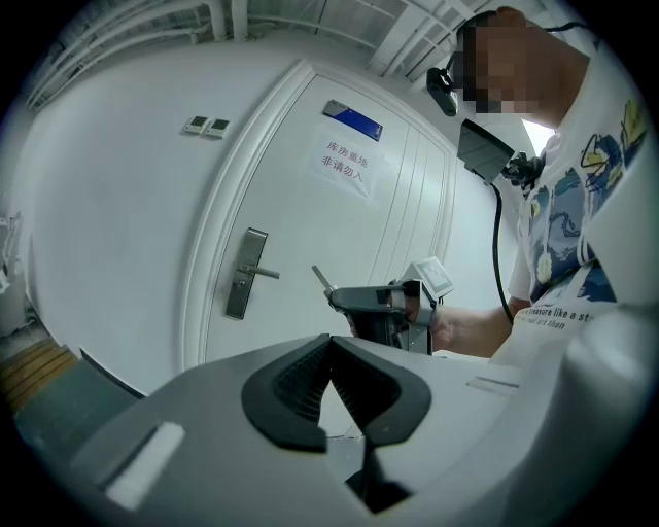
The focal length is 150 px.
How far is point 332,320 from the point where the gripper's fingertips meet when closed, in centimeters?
52.2

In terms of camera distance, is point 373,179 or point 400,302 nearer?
point 400,302

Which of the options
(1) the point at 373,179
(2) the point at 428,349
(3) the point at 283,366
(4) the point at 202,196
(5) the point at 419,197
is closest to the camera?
(3) the point at 283,366

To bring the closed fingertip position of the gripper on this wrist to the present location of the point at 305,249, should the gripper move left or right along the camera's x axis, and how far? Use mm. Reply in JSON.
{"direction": "left", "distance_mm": 95}

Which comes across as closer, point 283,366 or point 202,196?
point 283,366

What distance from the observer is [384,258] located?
0.640 metres

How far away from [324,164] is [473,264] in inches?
42.95

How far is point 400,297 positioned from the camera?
0.201 m

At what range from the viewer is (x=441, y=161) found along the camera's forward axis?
0.715 metres

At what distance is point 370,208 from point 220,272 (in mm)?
615

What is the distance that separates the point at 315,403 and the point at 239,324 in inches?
21.78

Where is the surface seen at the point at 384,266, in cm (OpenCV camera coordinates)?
(23.5, 2.1, 64.3)

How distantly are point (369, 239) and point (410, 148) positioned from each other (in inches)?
21.99

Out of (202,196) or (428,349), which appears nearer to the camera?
(428,349)

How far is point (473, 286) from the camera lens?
83.9 centimetres

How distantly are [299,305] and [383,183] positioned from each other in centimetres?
61.3

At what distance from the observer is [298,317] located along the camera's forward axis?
1.844ft

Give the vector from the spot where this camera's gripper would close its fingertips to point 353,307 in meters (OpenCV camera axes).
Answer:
(0.024, 0.008, 0.090)

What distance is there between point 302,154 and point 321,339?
62.9 cm

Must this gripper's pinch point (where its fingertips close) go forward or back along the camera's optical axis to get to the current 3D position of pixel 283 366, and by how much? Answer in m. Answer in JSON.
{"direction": "back", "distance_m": 0.046}

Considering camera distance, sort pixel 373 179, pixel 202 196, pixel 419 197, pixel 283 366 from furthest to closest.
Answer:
pixel 419 197, pixel 373 179, pixel 202 196, pixel 283 366

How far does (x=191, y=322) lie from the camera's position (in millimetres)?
434

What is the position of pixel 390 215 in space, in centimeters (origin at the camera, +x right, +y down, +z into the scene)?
(26.5, -19.8, 63.5)

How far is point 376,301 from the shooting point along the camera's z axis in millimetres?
198

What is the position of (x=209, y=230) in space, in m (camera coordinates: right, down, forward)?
(-0.400, -0.104, 0.437)

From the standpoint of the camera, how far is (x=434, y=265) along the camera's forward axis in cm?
22.0

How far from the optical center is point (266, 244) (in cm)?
51.5
